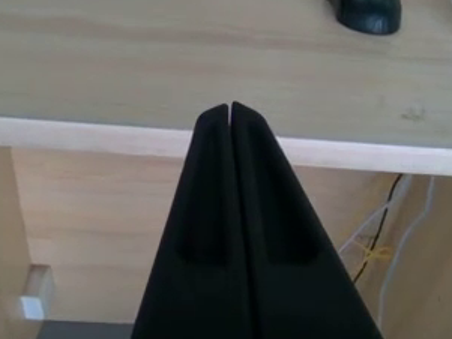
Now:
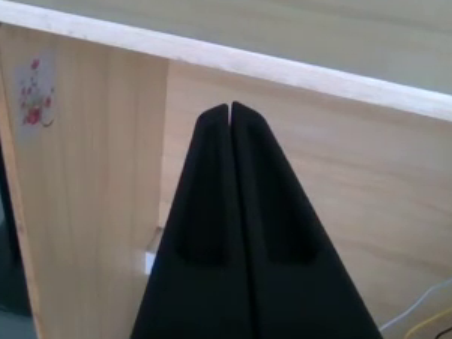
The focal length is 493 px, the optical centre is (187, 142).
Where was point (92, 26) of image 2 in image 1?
out of view
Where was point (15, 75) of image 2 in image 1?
out of view
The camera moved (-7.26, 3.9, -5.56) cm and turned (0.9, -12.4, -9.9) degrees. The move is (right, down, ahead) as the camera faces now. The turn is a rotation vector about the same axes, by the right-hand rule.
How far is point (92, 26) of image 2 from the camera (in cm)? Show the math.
Same point in image 1: out of view, so can't triangulate
Depth by eye ~ 34.0 cm
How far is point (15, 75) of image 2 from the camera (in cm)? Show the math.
Same point in image 1: out of view, so can't triangulate
Depth by eye ~ 44.4 cm
